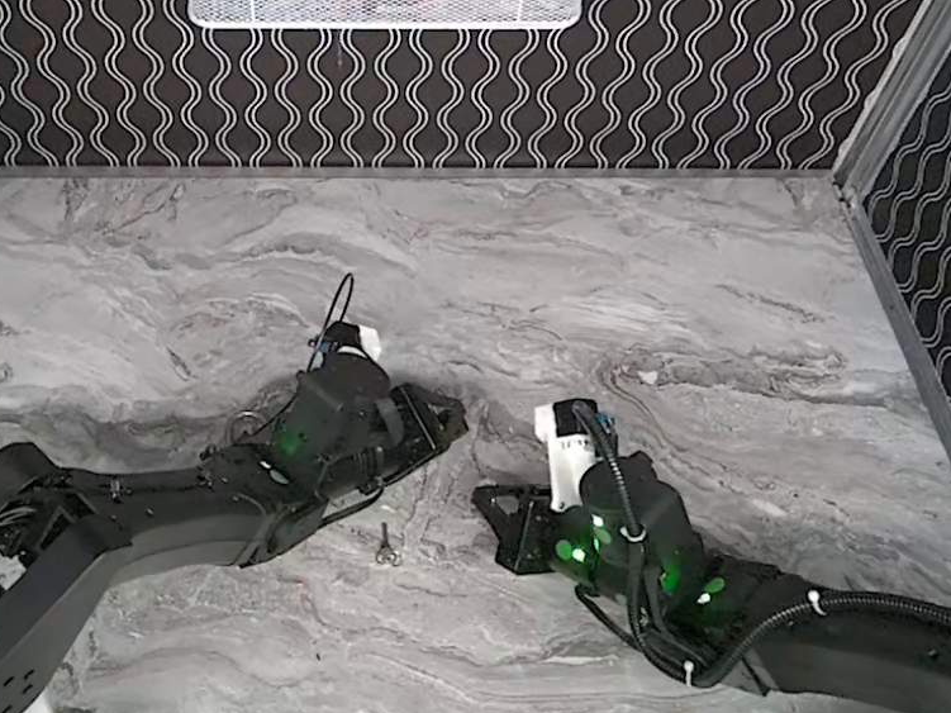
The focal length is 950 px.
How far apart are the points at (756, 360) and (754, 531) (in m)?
0.208
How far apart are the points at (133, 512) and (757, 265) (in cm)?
89.4
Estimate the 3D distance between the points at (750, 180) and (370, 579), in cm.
73.7
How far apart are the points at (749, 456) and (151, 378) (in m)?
0.641
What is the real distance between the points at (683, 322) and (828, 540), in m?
0.276
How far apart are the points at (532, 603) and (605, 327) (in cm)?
34.2
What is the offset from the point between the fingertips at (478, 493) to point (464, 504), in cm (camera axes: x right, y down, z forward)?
-0.4, 3.0, 7.8
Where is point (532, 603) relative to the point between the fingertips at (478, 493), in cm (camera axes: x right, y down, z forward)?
5.4, 10.8, 2.0
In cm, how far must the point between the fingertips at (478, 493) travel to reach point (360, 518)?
13.3
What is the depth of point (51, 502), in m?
0.520
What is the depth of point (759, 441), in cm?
99.1
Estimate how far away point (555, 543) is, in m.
0.758
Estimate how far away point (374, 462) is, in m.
0.774
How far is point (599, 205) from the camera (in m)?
1.200
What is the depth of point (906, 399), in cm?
101.7
